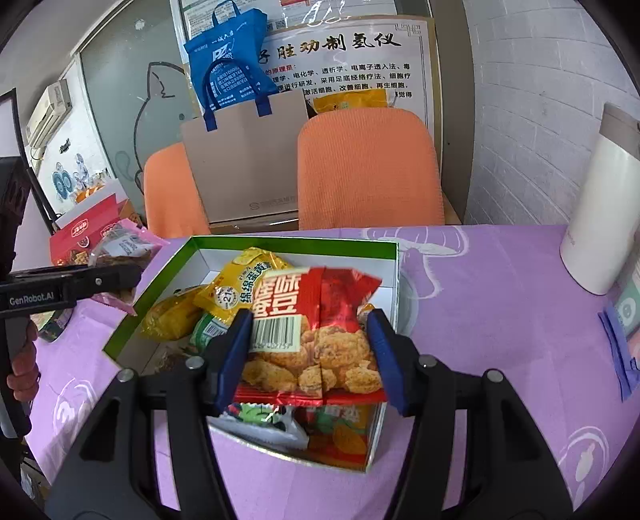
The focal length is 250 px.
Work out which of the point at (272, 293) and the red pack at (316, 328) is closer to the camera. the red pack at (316, 328)
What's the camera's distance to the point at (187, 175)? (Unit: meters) 0.773 m
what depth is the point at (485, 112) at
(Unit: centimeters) 56.2 cm
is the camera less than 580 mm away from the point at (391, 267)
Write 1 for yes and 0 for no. 1
